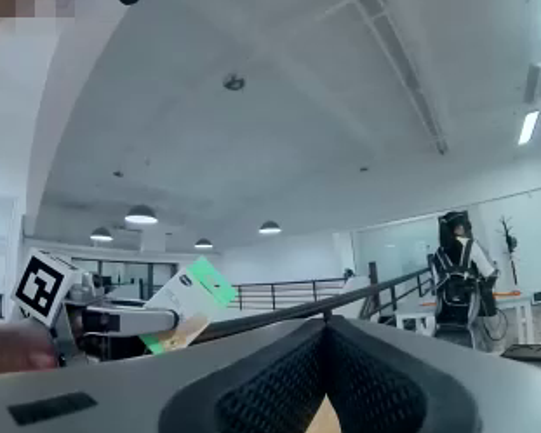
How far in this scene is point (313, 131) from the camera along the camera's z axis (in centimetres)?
422.6

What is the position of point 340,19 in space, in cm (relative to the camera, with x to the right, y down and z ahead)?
(61.9, -196.4, 215.3)

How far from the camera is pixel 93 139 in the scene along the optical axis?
4.109 metres

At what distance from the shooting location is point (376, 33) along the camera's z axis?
7.034ft

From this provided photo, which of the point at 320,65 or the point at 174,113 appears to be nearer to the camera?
the point at 320,65

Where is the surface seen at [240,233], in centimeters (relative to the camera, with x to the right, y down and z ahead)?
(-73.8, 43.5, 667.2)

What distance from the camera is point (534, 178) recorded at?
350.9 centimetres

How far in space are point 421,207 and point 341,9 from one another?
4345mm

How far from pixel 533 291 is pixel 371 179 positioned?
4.110 metres

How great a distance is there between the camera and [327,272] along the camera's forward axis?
554.7 centimetres

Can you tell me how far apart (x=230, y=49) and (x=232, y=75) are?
636 mm

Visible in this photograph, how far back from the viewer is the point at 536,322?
2.501 metres

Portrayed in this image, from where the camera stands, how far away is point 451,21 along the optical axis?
6.170 feet

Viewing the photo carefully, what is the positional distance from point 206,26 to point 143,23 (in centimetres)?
65.3

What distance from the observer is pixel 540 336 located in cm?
210.0

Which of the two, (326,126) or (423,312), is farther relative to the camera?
(326,126)

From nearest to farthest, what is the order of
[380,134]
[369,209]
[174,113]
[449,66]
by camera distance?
[449,66]
[174,113]
[380,134]
[369,209]

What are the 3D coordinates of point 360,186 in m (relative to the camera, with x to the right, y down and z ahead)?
(2.018, -0.655, 5.645)

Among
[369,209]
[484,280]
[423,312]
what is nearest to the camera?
[484,280]

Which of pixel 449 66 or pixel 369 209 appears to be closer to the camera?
pixel 449 66

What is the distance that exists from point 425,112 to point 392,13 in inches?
84.45

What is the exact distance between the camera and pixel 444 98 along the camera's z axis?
3.150 metres

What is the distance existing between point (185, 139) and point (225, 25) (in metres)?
2.301
